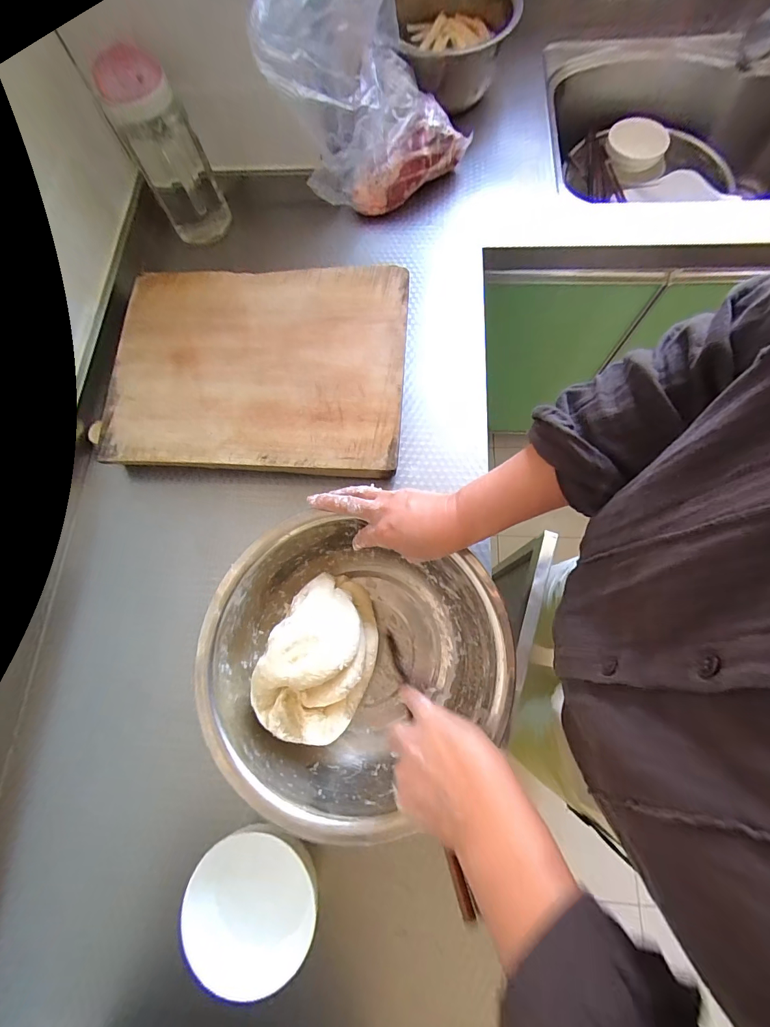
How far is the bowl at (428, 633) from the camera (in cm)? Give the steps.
Edges: (344, 516), (346, 846)
Physical size ≈ 33.6 cm
Size in pixels = sqrt((346 - 344)^2 + (846 - 516)^2) = 330 px
Focal length ≈ 400 px
Depth = focal length * physical size / size in pixels = 400 * 33.6 / 330 = 40.7 cm
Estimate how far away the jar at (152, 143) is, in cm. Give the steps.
Edges: (109, 47), (217, 241)
Physical size ≈ 30.6 cm
Size in pixels = sqrt((217 - 109)^2 + (241 - 47)^2) = 222 px
Depth = focal length * physical size / size in pixels = 400 * 30.6 / 222 = 55.1 cm
